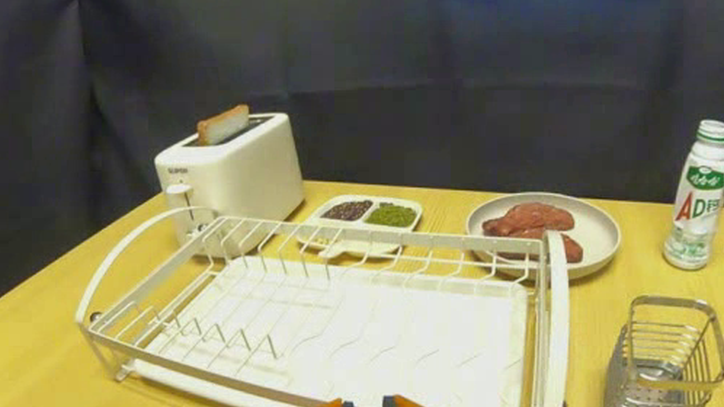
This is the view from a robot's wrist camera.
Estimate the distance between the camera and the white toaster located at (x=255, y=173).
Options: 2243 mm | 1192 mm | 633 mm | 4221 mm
633 mm
